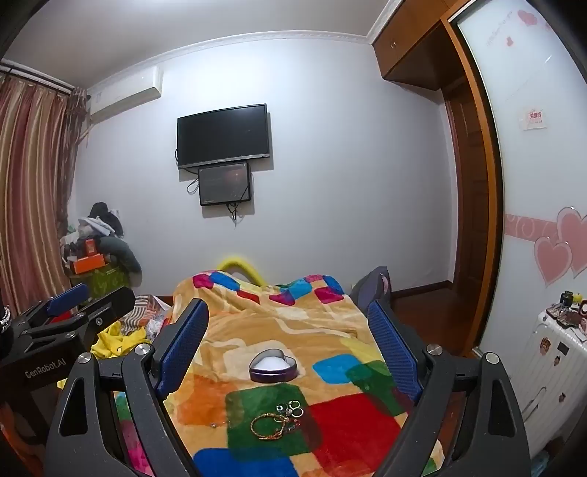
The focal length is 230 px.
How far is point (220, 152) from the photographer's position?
1.543 metres

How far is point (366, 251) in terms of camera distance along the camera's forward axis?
5.961 ft

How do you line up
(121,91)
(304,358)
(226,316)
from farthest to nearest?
(121,91)
(226,316)
(304,358)

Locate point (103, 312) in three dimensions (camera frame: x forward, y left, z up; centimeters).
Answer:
(9.5, 11.3, -4.4)

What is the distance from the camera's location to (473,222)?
59.97 inches

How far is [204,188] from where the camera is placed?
5.144 ft

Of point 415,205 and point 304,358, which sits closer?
point 304,358

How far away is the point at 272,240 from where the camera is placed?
1746 mm

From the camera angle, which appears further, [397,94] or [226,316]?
[397,94]

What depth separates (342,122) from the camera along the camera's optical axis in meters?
1.637

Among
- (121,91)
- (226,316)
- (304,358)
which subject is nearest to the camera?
(304,358)

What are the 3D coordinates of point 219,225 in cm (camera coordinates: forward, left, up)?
(169.8, 57.0, 10.0)

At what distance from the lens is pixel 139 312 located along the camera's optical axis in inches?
40.37

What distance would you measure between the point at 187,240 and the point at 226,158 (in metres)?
0.711

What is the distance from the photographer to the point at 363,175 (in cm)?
171.6

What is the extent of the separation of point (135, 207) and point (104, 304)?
1981 mm

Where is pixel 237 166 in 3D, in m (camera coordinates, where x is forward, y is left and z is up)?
(1.565, 0.402, 0.528)

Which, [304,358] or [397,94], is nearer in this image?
[304,358]

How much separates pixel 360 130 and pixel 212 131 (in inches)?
46.02

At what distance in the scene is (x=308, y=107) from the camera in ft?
5.250

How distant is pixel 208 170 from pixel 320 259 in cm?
110.5

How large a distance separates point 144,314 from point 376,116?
220.9cm

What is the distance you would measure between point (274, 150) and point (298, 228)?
62.5 centimetres
